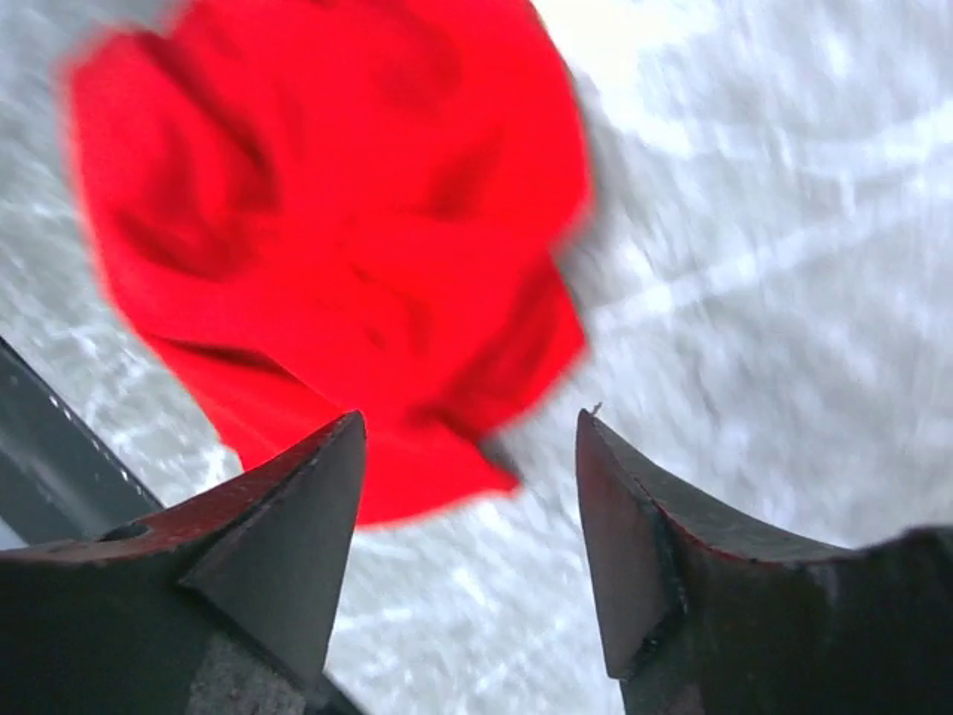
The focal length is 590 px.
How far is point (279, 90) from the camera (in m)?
0.21
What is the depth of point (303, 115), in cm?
21.2
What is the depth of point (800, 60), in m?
0.22
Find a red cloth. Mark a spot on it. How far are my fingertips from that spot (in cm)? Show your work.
Where the fingertips would meet: at (467, 427), depth ~ 14.9 cm
Red cloth: at (332, 189), depth ~ 22.0 cm
Ahead = object depth - fingertip depth = 22.0 - 14.9 = 7.1 cm
Right of the fingertips ~ -5.4 cm
Down from the fingertips ~ -8.1 cm
Total distance = sqrt(ahead**2 + right**2 + down**2) = sqrt(7.1**2 + (-5.4)**2 + (-8.1)**2) = 12.0 cm
